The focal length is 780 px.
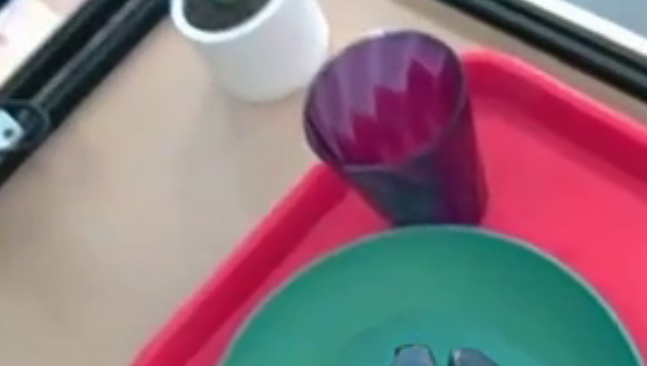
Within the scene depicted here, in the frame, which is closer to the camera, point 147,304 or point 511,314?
point 511,314

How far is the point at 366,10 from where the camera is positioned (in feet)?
2.183

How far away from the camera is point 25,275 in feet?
2.182

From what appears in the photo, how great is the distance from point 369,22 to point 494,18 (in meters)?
0.109

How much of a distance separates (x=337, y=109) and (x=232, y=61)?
0.163 metres

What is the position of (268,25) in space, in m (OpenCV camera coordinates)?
(-0.038, -0.111, 0.578)

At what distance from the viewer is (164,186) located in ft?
2.153

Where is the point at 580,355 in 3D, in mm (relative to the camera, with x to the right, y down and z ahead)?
(141, 94, 413)

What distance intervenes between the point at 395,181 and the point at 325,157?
0.134ft

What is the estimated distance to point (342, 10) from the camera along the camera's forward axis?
676 mm

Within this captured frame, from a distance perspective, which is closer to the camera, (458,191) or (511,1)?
(458,191)

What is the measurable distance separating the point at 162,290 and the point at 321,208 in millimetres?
143

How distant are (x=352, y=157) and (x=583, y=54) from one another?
0.193m

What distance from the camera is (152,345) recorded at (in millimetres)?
517

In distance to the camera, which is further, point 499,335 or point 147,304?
point 147,304

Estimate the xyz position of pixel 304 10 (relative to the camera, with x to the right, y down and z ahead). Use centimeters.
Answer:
(-1.3, -12.7, 60.6)

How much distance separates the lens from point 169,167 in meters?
0.666

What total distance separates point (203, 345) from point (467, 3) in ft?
1.055

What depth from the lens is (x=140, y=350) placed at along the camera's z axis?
575mm

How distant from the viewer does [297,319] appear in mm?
482

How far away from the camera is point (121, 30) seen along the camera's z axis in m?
0.769
